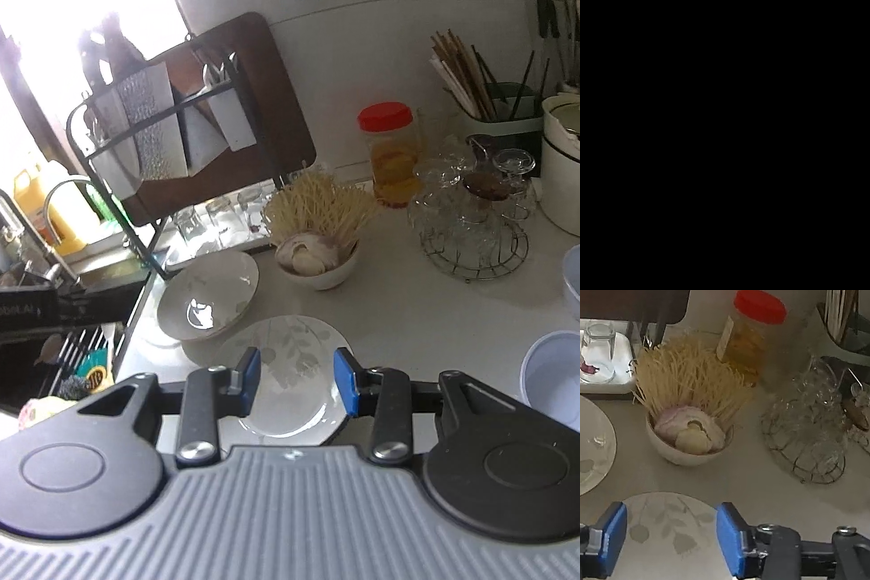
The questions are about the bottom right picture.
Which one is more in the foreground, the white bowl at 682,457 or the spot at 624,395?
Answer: The white bowl at 682,457
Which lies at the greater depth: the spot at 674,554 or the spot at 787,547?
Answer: The spot at 674,554
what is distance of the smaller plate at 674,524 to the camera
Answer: 16.0 in
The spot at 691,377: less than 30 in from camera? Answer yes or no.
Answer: Yes
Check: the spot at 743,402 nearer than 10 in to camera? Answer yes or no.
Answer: No
